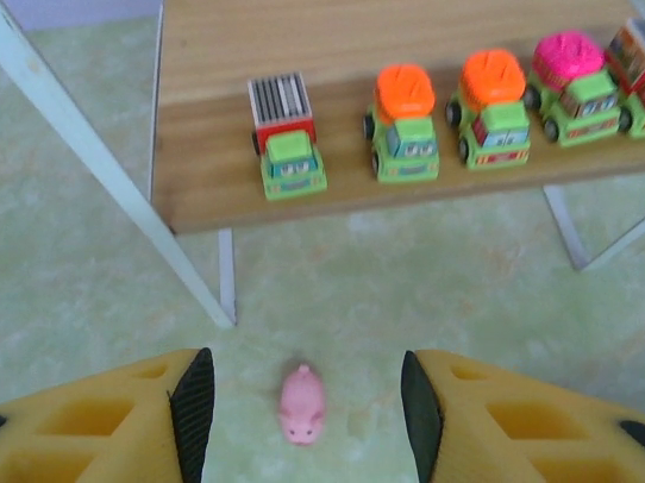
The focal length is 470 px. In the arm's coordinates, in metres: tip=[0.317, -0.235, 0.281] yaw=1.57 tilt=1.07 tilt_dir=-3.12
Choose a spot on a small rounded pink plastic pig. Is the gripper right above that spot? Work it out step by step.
Small rounded pink plastic pig: at (304, 405)
Spot straight below the gripper: (320, 447)
Gap right in the picture ≈ -0.011 m
Gap up in the picture ≈ 0.023 m
Picture right, in the arm's axes = (cos(yaw), sin(yaw)) = (cos(1.57), sin(1.57)) = (0.001, 1.000)
Picture up, in the arm's axes = (-sin(yaw), cos(yaw)) = (-1.000, 0.001)
Move = gap right × picture right + gap up × picture up = -0.011 × (0.001, 1.000) + 0.023 × (-1.000, 0.001) = (-0.023, -0.011) m
Goal = tip + move = (0.317, -0.235) + (-0.023, -0.011) = (0.294, -0.246) m
Distance to move = √((-0.023)² + (-0.011)²) = 0.025 m
Lined up (within 0.02 m)? 0.025 ≥ 0.02, so no
